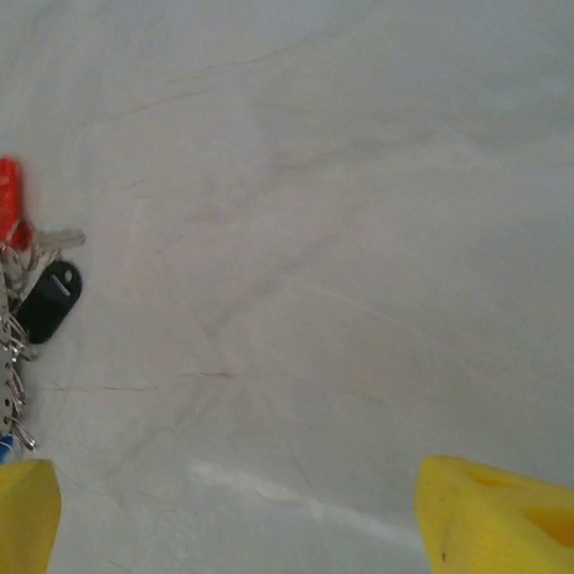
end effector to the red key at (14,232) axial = 6.4in.
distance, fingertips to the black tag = 7.0in.
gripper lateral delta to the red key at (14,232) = Left 4.2in.
